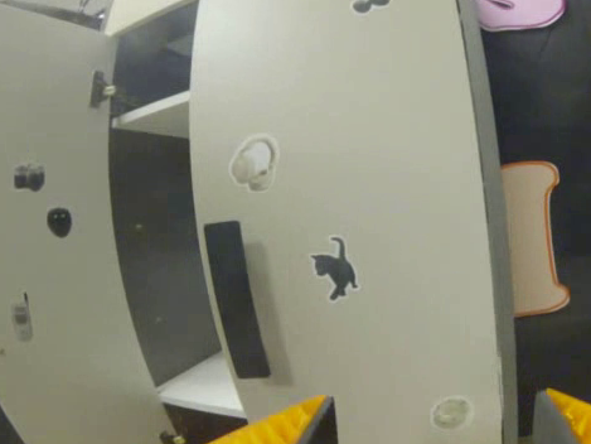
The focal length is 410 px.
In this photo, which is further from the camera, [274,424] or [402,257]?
[402,257]

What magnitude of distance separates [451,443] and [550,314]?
1.390 feet

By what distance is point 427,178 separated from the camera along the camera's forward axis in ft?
1.108

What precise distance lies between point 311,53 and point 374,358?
1.098 feet

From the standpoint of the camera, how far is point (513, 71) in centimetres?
59.8

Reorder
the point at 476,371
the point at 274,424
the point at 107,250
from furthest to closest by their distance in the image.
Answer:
the point at 107,250
the point at 476,371
the point at 274,424

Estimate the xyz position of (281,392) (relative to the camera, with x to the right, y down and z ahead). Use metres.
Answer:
(-0.025, 0.198, 0.391)

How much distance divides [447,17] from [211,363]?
0.680 metres

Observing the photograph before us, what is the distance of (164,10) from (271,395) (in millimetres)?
573

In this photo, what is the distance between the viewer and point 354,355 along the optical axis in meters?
0.367

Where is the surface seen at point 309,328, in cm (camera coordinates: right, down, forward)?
(0.9, 11.4, 37.7)

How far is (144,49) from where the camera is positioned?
1.947 feet

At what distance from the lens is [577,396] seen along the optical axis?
0.607 meters

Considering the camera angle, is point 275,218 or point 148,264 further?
point 148,264

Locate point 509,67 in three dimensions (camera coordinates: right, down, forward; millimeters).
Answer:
(358, -322, 600)

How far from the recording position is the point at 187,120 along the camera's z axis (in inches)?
23.43

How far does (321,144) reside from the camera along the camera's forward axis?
1.185 ft

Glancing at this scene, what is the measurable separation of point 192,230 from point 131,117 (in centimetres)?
25.9

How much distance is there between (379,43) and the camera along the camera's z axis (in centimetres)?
34.3

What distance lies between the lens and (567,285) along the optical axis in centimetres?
60.3

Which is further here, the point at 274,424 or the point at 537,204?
the point at 537,204

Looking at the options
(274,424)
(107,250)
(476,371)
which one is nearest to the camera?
(274,424)

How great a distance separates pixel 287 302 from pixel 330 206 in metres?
0.110
